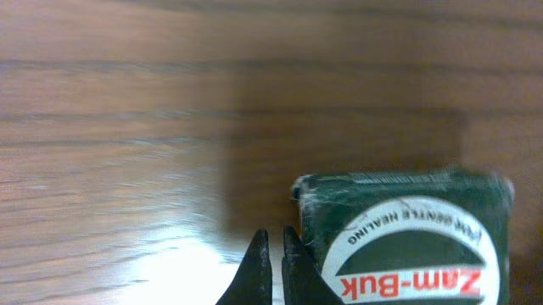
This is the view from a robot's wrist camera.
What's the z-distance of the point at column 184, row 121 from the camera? Estimated at 10.6 cm.
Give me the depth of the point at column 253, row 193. Looks like 10.8 cm.
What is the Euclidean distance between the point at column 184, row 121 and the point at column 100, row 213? approx 5.0 cm
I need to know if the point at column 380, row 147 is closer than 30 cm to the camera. yes
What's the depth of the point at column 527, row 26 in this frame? Roughly 10.4 cm from the viewpoint.
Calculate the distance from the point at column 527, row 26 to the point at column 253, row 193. Close to 12.2 cm.
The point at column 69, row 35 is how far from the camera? Looks like 10.2 cm.
